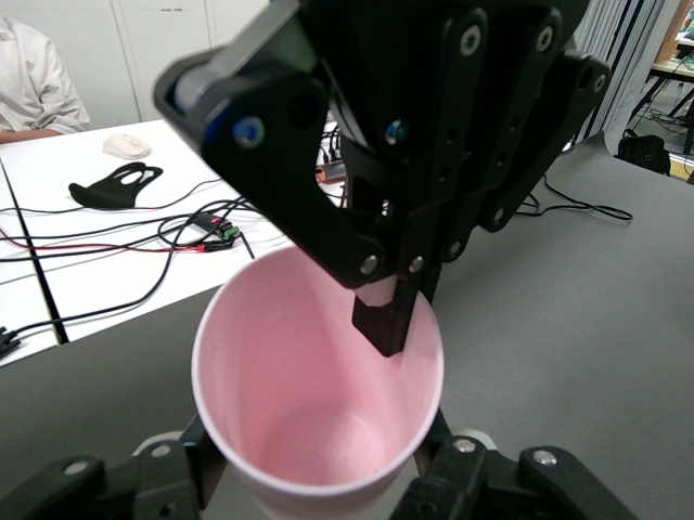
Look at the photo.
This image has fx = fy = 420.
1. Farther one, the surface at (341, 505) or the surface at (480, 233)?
The surface at (480, 233) lies farther out.
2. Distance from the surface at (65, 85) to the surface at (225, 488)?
That's roughly 119.5 cm.
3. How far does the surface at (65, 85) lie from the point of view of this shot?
Somewhere near 110.3 cm.
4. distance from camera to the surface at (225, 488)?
Its depth is about 35.3 cm.
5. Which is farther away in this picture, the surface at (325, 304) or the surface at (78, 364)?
It's the surface at (78, 364).
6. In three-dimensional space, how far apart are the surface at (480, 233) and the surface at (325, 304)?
Straight line: 59.6 cm.
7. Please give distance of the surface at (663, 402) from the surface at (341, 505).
Looks like 49.2 cm.
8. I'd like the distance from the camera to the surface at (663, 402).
The depth is 44.9 cm.
